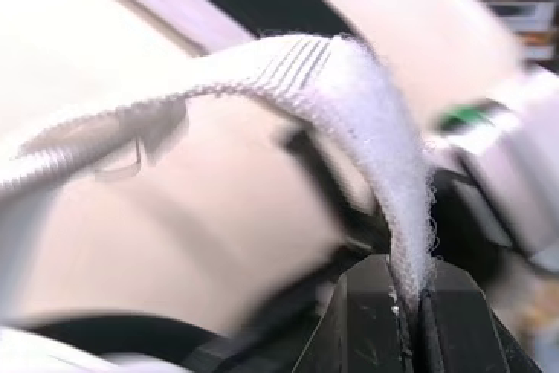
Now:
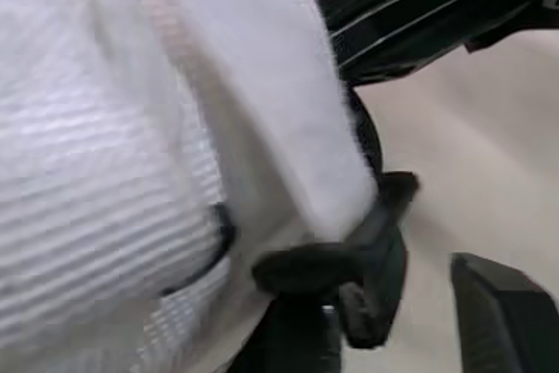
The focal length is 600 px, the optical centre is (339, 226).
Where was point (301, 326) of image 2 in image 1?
on the gripper
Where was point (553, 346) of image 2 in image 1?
on the gripper
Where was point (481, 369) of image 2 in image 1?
on the gripper
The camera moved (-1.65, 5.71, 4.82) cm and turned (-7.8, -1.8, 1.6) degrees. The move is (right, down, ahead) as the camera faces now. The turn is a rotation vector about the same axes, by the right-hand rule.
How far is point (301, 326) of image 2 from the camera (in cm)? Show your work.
Match in image 1: it moves with the camera, so can't triangulate
Depth ~ 7.6 cm
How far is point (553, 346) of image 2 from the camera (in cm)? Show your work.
Match in image 1: it moves with the camera, so can't triangulate
Depth ~ 7.0 cm
